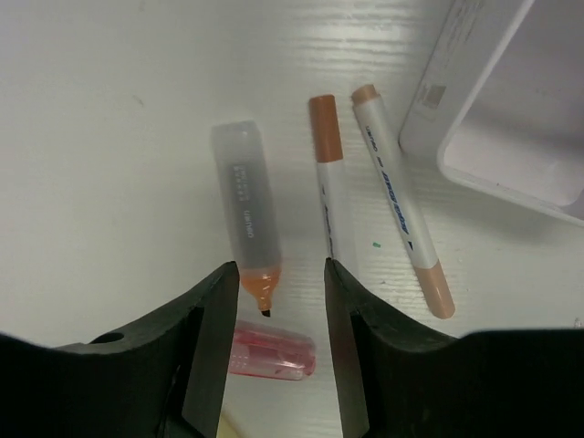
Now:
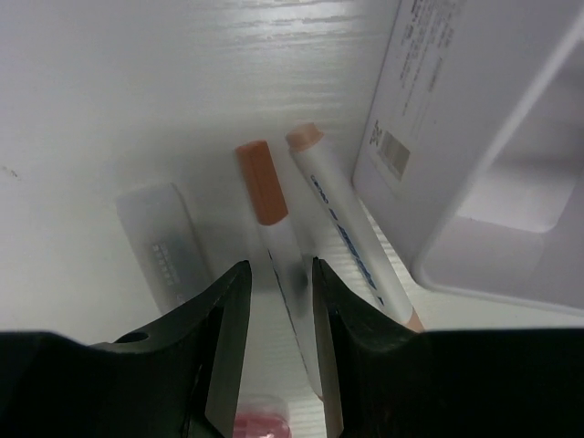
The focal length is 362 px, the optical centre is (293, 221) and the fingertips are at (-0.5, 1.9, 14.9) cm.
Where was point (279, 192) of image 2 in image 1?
[338, 138]
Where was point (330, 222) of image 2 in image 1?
[376, 168]
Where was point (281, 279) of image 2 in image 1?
[329, 212]
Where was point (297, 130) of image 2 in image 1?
[360, 89]
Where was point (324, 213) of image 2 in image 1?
[372, 160]
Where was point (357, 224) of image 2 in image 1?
[398, 171]
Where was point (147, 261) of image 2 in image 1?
[226, 185]
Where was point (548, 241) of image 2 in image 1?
[567, 211]
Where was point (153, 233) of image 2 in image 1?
[235, 161]
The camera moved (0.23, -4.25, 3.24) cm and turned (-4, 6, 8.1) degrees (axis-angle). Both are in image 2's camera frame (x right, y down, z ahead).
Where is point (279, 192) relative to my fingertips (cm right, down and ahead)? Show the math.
Same point in image 1: (338, 138)
Lens distortion: small
Corrected for the turn = (338, 138) rotated by (4, -6, -8.1) degrees = (286, 109)
Shift in y = 109 - 192 = -83 px
Pixels from centre = 109 - 221 = -112 px
Depth = (focal length * move down - pixels from centre * move ahead) / shift = (362 * (-4.25) - (-112) * 3.24) / (-83) = (-1538.5 - (-362.88)) / (-83) = -1175.62 / (-83) = 14.2 cm
Right of the camera = (x - centre x) * depth / focal length = (279 - 293) * 14.2 / 362 = -0.5 cm
Down from the camera = (y - centre y) * depth / focal length = (192 - 221) * 14.2 / 362 = -1.1 cm
From the fingertips = (right, down, depth) - fingertips = (-0.5, -1.1, 14.2) - (-0.5, 1.9, 14.9) = (0.0, -3.0, -0.7) cm
Between the fingers? no
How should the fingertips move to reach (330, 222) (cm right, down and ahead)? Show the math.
Same point in image 1: (376, 168)
Lens distortion: small
Corrected for the turn = (376, 168) rotated by (4, -6, -8.1) degrees = (328, 135)
Shift in y = 135 - 222 = -87 px
Pixels from centre = 135 - 221 = -86 px
Depth = (focal length * move down - pixels from centre * move ahead) / shift = (362 * (-4.25) - (-86) * 3.24) / (-87) = (-1538.5 - (-278.64)) / (-87) = -1259.86 / (-87) = 14.5 cm
Right of the camera = (x - centre x) * depth / focal length = (330 - 293) * 14.5 / 362 = 1.5 cm
Down from the camera = (y - centre y) * depth / focal length = (222 - 221) * 14.5 / 362 = 0.0 cm
From the fingertips = (right, down, depth) - fingertips = (1.5, 0.0, 14.5) - (-0.5, 1.9, 14.9) = (2.0, -1.9, -0.4) cm
Between the fingers? maybe
